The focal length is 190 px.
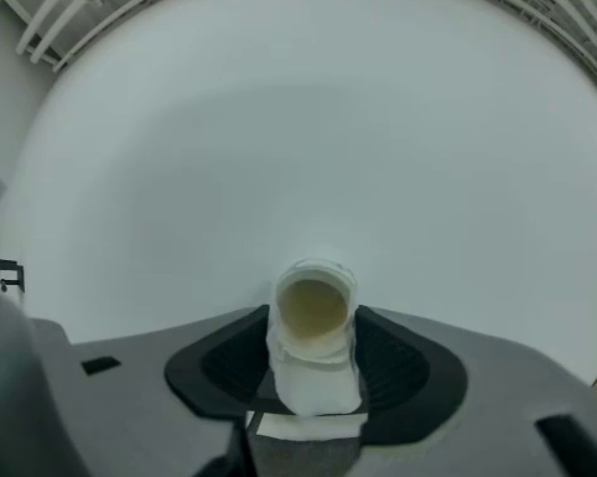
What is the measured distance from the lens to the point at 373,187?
0.19 metres

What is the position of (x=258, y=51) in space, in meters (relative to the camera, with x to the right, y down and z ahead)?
(-0.073, -0.303, 0.217)

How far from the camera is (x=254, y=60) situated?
21.6 cm

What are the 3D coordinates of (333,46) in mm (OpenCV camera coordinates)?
(51, -303, 203)

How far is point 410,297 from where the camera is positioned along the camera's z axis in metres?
0.18

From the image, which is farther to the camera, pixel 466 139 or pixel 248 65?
pixel 248 65

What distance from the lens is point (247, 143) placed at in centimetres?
20.8

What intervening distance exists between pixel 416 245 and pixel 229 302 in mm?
217

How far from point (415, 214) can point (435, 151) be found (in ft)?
0.30

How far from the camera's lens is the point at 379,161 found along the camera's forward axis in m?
0.19

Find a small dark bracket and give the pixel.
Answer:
(11,274)

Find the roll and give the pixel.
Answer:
(313, 333)

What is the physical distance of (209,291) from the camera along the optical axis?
205mm

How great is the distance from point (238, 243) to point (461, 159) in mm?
300

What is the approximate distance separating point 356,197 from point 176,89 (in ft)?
1.13

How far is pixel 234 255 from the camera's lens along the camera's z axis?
0.675ft

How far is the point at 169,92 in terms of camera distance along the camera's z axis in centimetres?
23.2
